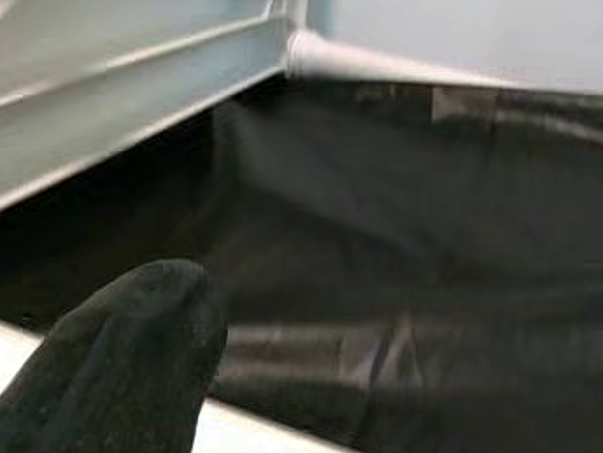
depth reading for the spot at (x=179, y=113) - 48 centimetres
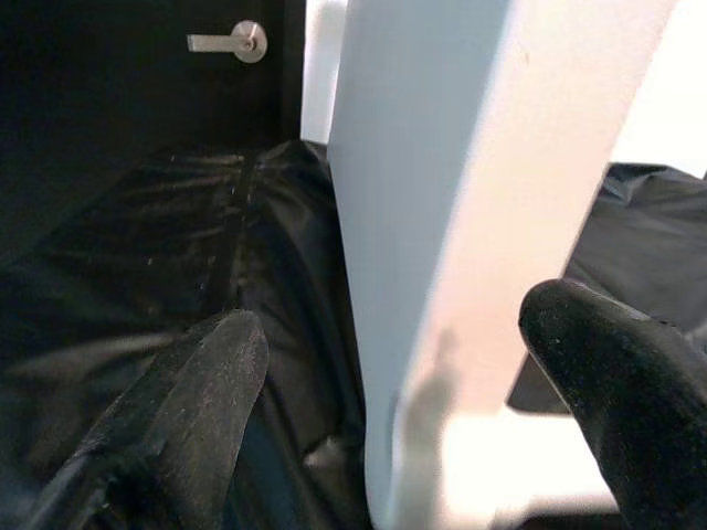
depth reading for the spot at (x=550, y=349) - 9 centimetres
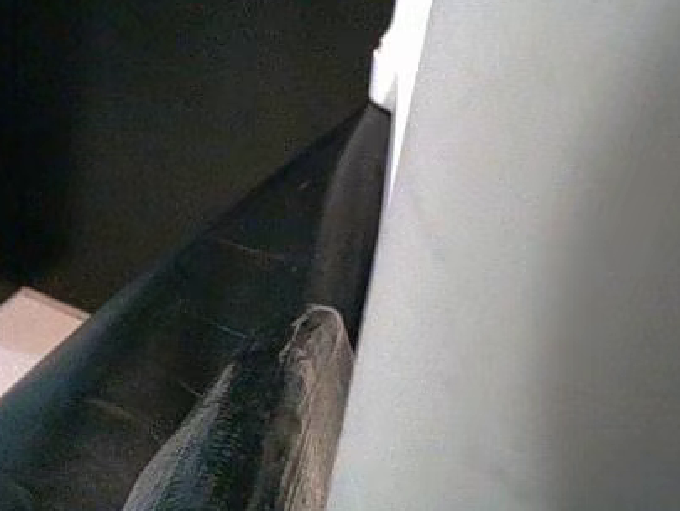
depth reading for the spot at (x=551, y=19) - 5 centimetres
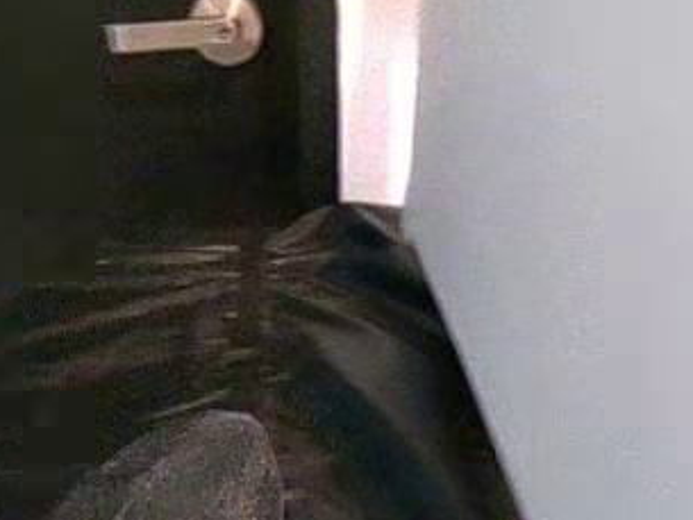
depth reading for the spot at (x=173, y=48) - 84 centimetres
